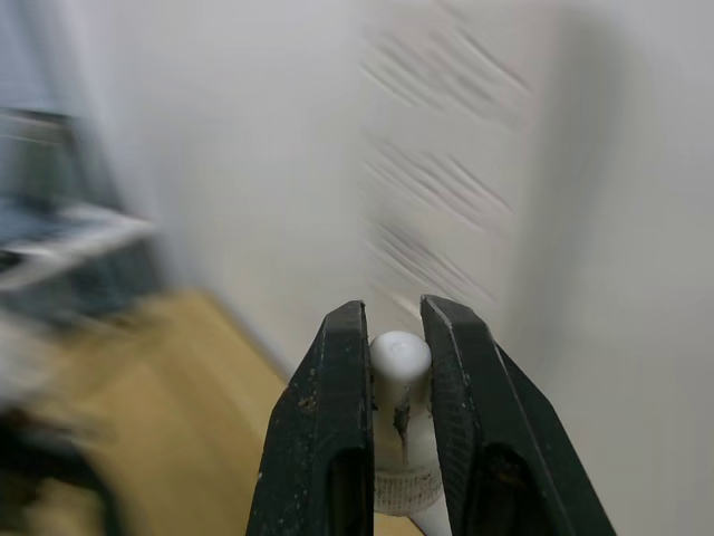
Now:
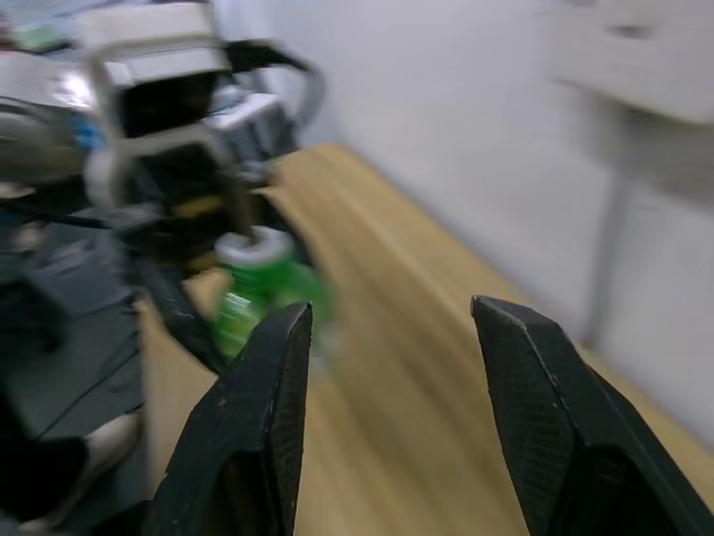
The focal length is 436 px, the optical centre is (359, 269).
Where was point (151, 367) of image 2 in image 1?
out of view
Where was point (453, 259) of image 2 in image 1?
hidden
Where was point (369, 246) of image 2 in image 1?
[228, 419]
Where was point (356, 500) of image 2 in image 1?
out of view
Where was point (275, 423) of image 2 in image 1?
on the gripper
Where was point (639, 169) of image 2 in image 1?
hidden
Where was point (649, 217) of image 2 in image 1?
hidden
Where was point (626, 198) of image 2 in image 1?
hidden
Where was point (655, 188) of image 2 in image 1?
hidden
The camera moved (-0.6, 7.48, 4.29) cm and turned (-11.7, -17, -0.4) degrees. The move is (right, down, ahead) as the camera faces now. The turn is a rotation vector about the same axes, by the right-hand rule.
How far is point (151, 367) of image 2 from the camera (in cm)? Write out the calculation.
Match in image 1: out of view, so can't triangulate
Depth by eye ≈ 34.3 cm
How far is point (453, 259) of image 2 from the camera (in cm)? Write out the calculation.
Match in image 1: hidden, so can't triangulate
Depth by eye ≈ 37.1 cm
